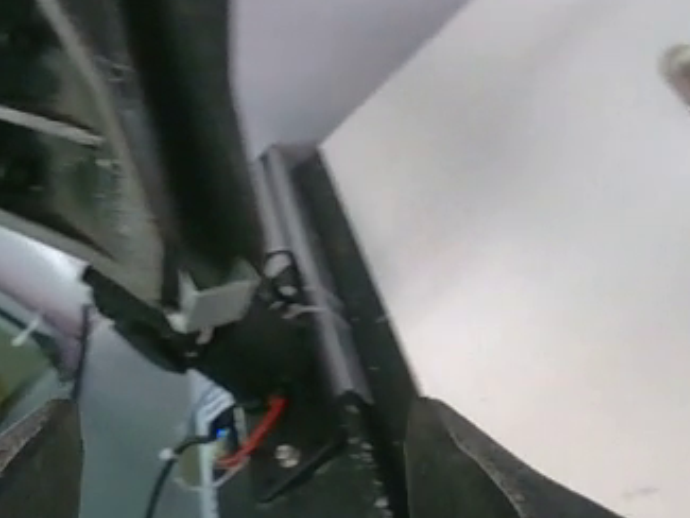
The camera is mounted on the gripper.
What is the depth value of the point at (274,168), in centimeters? 82.0 centimetres
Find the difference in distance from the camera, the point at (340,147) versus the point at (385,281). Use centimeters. 15.9 centimetres
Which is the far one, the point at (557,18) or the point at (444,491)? the point at (557,18)
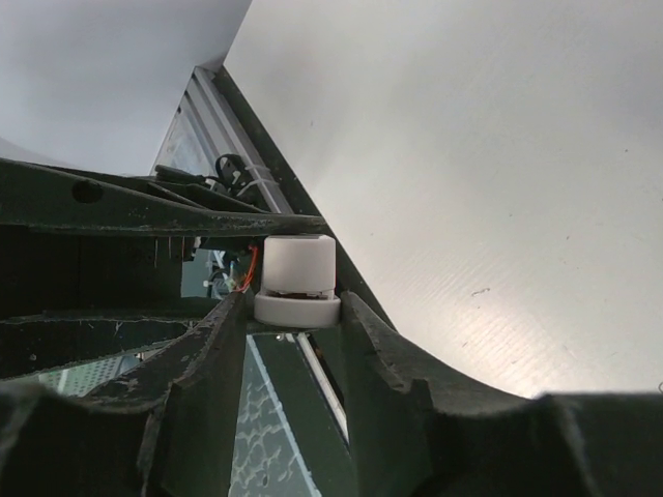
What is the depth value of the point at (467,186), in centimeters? 32.0 centimetres
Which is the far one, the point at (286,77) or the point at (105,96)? the point at (105,96)
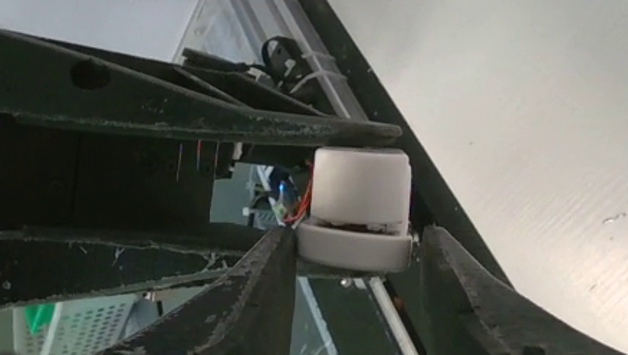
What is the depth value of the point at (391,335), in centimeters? 42.5 centimetres
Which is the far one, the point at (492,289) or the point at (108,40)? the point at (108,40)
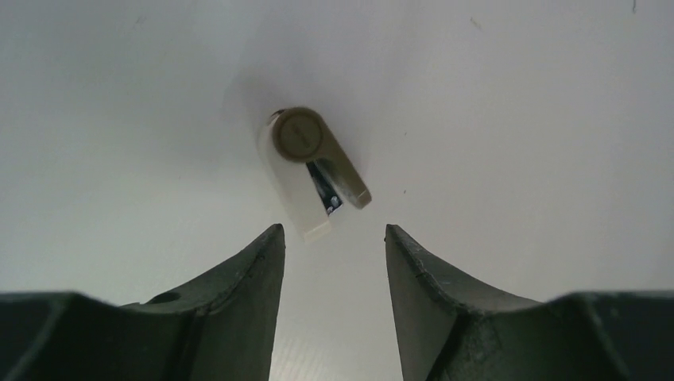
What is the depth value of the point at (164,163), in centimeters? 16.1 centimetres
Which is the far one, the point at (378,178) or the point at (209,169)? the point at (378,178)
